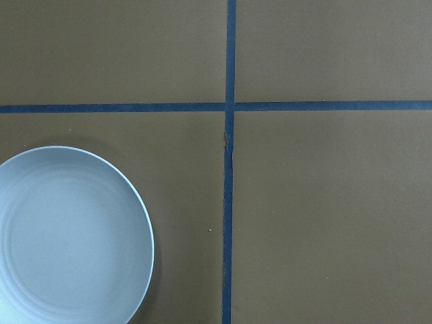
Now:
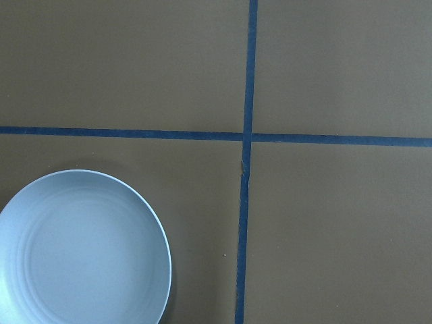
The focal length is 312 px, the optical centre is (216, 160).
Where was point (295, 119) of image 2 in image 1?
[279, 86]
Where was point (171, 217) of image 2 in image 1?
[153, 193]
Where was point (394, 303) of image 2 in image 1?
[386, 273]
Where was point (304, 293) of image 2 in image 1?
[293, 266]
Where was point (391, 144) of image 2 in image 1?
[380, 108]
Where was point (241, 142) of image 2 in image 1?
[223, 112]
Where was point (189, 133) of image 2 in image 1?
[169, 105]
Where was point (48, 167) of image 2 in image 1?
[25, 146]
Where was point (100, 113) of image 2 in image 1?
[75, 87]
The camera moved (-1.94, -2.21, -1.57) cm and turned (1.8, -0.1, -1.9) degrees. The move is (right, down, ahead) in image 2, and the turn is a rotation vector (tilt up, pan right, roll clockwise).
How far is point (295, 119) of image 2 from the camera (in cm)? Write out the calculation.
Match in image 1: (279, 86)
Lens distortion: small
Corrected for the turn = (279, 86) rotated by (-1.8, 0.1, 1.9) degrees = (281, 98)
Disparity in y = 98 − 119 = -21 px
Pixels from centre = 98 − 160 = -62 px
Depth = (focal length × move down − pixels from centre × move ahead) / disparity = (312 × (-2.21) − (-62) × (-1.57)) / (-21) = (-689.52 − 97.34) / (-21) = -786.86 / (-21) = 37.5 cm
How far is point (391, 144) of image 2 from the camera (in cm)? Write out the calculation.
Match in image 1: (380, 108)
Lens distortion: small
Corrected for the turn = (380, 108) rotated by (-1.8, 0.1, 1.9) degrees = (381, 123)
Disparity in y = 123 − 144 = -21 px
Pixels from centre = 123 − 160 = -37 px
Depth = (focal length × move down − pixels from centre × move ahead) / disparity = (312 × (-2.21) − (-37) × (-1.57)) / (-21) = (-689.52 − 58.09) / (-21) = -747.61 / (-21) = 35.6 cm
